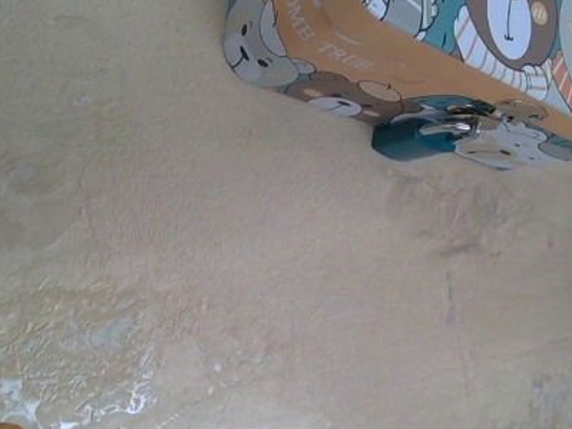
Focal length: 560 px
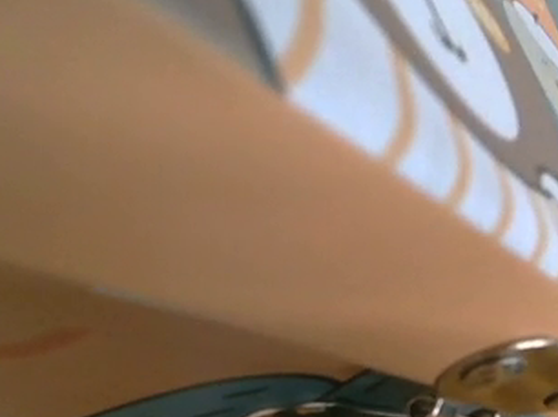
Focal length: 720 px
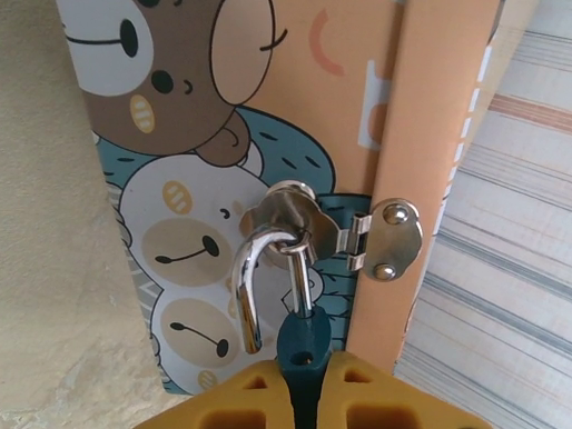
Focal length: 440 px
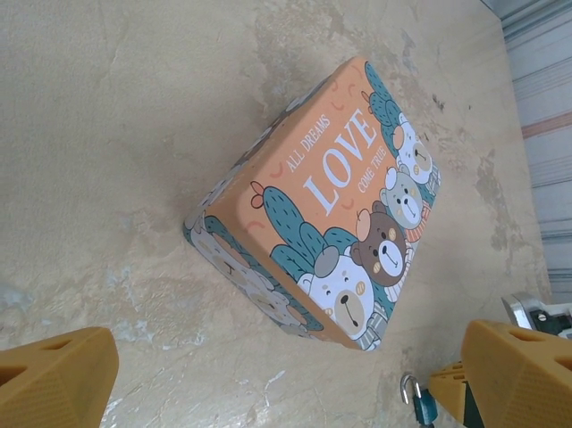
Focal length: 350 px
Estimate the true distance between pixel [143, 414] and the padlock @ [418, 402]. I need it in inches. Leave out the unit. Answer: 10.5
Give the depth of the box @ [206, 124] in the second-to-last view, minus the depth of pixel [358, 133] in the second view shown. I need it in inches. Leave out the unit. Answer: 1.7
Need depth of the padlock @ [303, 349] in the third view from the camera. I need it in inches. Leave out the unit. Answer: 3.3
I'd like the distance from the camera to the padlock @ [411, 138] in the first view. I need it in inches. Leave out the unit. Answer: 8.8
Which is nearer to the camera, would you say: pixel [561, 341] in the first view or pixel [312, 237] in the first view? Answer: pixel [312, 237] in the first view
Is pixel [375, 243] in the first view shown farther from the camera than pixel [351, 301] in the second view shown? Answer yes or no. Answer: Yes
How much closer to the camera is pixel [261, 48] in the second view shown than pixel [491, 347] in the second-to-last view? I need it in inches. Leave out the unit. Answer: 23.5
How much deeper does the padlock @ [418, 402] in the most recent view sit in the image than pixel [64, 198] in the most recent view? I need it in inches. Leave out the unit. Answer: 5.9
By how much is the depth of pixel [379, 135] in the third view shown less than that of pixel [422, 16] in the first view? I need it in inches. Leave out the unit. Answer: 3.0
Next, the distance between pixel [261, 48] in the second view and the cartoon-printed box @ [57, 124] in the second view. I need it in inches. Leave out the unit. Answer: 0.4
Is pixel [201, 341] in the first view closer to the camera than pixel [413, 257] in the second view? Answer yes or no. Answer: No
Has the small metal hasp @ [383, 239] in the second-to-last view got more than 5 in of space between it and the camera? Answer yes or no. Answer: No
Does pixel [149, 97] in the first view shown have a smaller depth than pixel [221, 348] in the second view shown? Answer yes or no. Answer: No
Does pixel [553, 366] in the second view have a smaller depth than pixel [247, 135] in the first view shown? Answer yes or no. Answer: Yes
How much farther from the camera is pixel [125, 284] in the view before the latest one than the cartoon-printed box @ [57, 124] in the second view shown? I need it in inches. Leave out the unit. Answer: 6.7
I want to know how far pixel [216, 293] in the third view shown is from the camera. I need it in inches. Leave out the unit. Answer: 4.4
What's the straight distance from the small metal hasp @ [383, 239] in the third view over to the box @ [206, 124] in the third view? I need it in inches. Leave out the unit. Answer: 1.7
